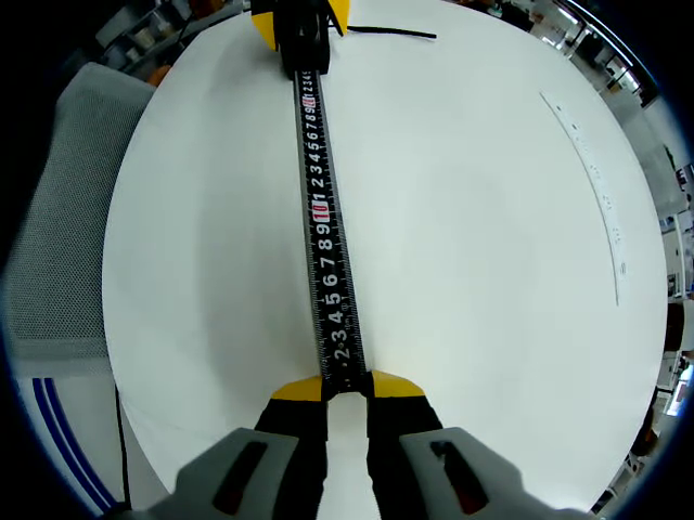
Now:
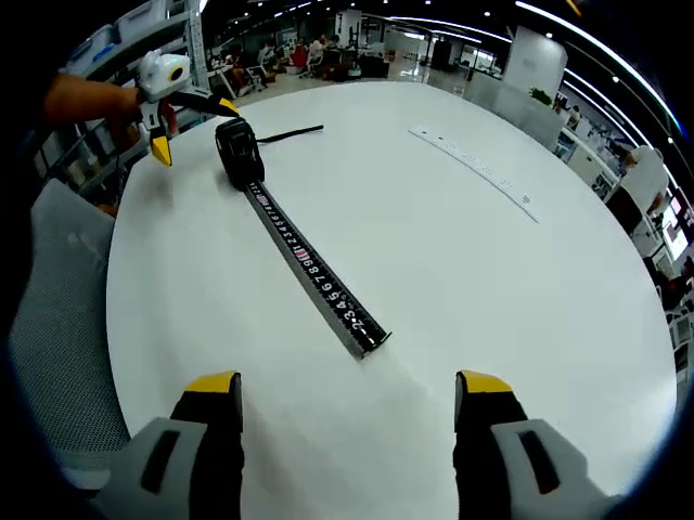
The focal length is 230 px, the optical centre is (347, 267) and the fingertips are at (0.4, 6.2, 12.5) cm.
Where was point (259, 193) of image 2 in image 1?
[310, 89]
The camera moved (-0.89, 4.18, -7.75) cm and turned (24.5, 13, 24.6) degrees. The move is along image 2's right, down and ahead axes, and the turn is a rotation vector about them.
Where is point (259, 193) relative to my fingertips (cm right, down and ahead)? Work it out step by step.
Same point in image 1: (310, 89)
Lens distortion: too large to triangulate
Depth: about 25.4 cm
Right of the camera: about -10.7 cm
Down from the camera: about -9.0 cm
From the fingertips = (right, down, depth) - fingertips = (-10.7, -9.0, 25.4) - (0.4, 6.2, 12.5) = (-11.1, -15.2, 12.9) cm
Between the fingers? no
